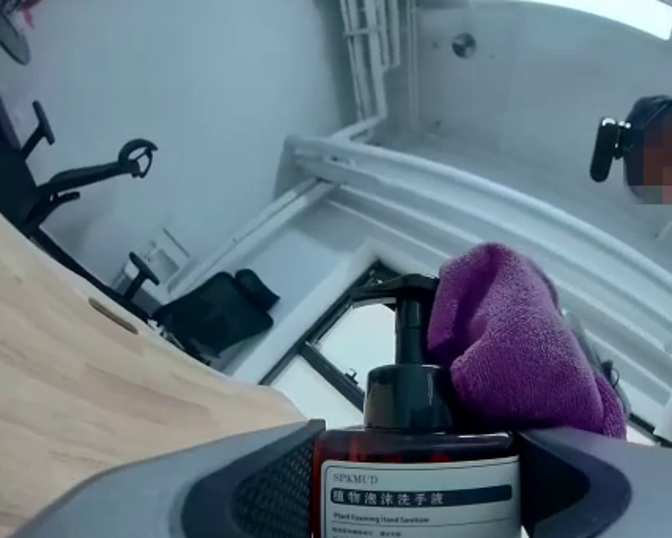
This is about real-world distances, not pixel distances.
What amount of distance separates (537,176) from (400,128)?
148.3 centimetres

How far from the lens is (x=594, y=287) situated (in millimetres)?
752

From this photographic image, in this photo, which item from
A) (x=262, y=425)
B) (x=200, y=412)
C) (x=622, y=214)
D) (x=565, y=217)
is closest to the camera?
(x=200, y=412)

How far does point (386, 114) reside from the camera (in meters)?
2.044

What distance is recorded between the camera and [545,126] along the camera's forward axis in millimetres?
1335

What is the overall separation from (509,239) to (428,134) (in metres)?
1.734

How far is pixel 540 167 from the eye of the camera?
1551 millimetres

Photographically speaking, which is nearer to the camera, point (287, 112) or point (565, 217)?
point (565, 217)

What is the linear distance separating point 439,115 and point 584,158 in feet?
4.650

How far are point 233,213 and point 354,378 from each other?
1673 millimetres

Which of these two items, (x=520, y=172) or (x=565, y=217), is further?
(x=520, y=172)

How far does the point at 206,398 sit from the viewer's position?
1.446 ft

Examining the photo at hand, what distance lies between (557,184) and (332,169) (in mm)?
1947

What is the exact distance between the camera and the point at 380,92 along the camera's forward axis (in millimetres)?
1892

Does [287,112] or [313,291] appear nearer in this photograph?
[313,291]

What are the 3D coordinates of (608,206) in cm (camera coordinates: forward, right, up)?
(115.8, 217.9, 64.9)

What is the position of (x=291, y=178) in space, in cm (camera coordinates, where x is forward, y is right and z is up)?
(234.0, -44.1, 86.4)

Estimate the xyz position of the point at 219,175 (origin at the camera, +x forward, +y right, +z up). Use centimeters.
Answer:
(189.6, -94.0, 74.0)

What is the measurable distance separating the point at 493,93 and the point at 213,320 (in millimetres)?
2673

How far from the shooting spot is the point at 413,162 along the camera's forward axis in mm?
1279

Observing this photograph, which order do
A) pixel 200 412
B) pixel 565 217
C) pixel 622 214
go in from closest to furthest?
pixel 200 412 → pixel 565 217 → pixel 622 214

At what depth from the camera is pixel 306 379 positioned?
155.1 cm

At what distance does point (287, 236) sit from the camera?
2085 millimetres
